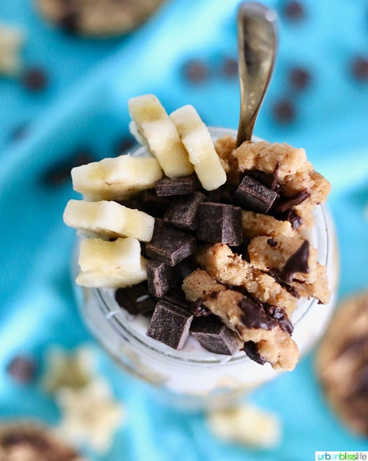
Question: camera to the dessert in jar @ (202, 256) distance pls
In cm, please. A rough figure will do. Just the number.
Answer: 21

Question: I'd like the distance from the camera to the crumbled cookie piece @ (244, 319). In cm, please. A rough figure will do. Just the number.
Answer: 19

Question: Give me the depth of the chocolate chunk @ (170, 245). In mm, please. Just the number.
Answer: 201

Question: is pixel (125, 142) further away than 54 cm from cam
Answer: nope

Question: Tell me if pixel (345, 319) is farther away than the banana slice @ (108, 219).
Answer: yep

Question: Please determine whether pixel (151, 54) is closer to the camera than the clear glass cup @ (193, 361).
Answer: nope

